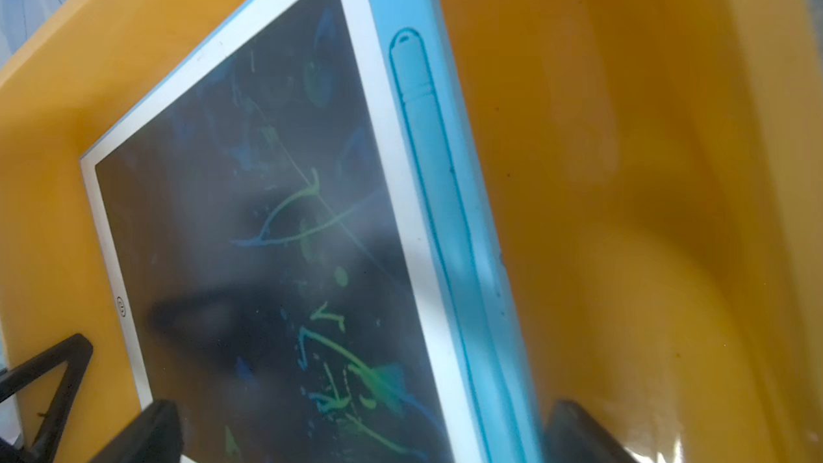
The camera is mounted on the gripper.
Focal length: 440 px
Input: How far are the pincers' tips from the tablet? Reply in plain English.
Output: The gap between the jaw tips and the tablet is about 7.3cm.
